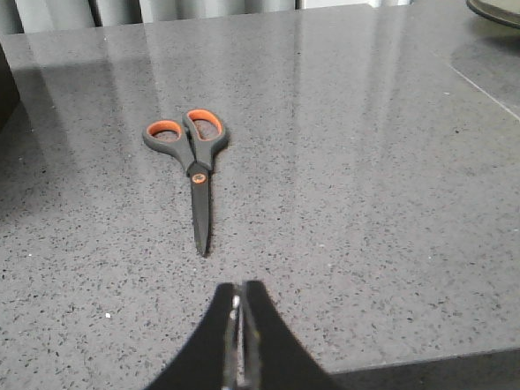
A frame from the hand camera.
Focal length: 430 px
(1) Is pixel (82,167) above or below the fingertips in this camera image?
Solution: above
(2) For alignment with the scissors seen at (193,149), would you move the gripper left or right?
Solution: left
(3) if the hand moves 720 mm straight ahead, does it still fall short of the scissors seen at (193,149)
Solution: no
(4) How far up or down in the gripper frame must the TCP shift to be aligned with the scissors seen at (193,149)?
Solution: 29 mm down
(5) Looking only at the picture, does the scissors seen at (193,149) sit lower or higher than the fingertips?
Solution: higher
